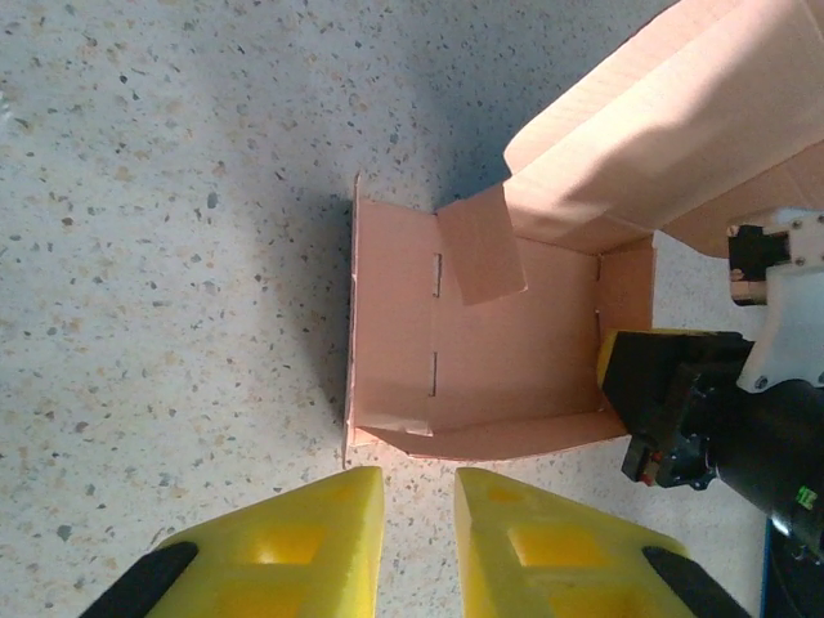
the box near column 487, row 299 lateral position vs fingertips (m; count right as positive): 0.03
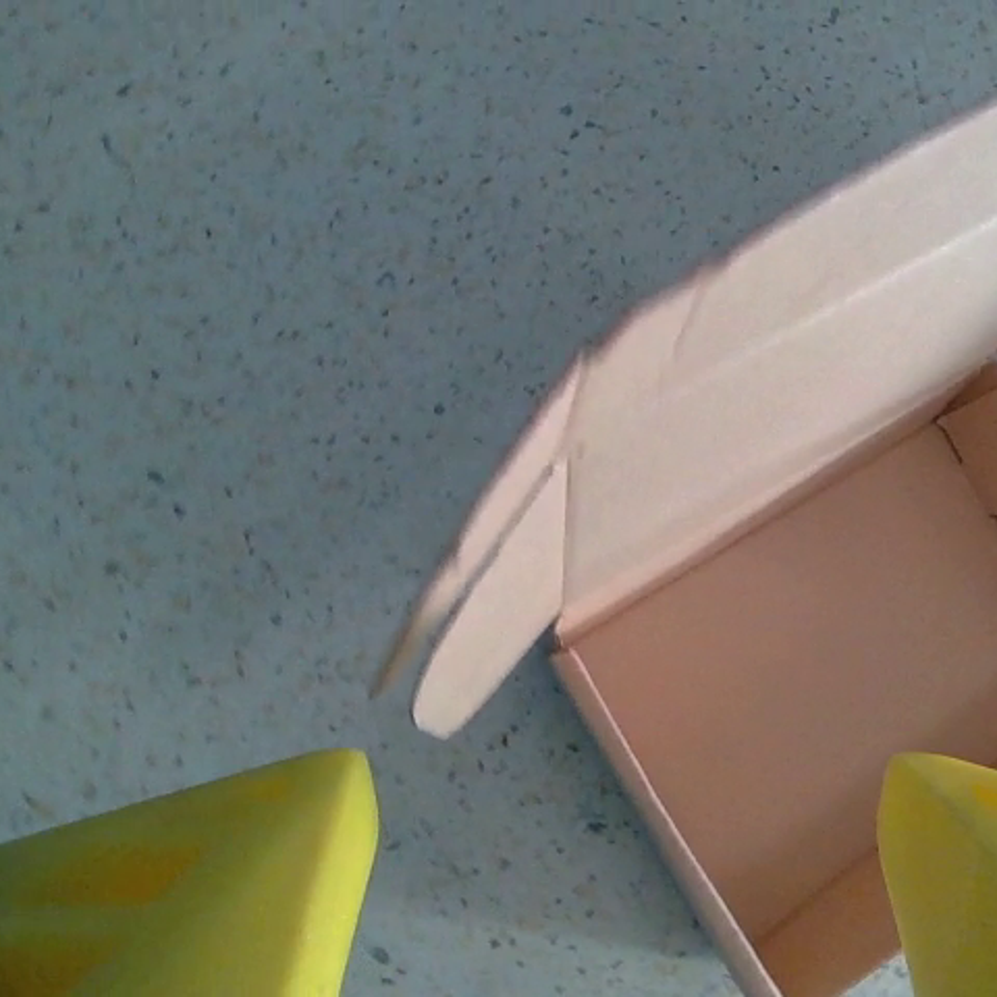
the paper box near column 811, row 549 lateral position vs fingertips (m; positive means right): 0.06
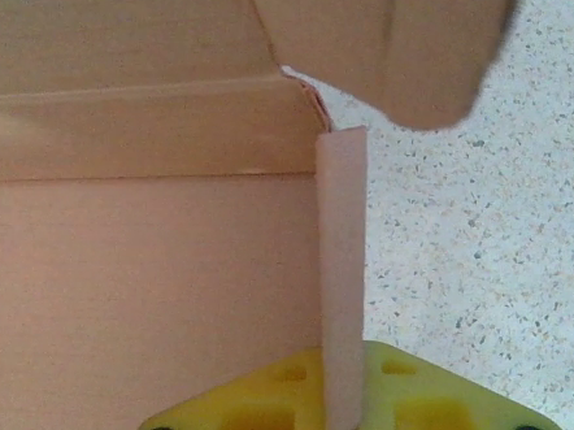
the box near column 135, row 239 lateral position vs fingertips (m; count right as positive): -0.06
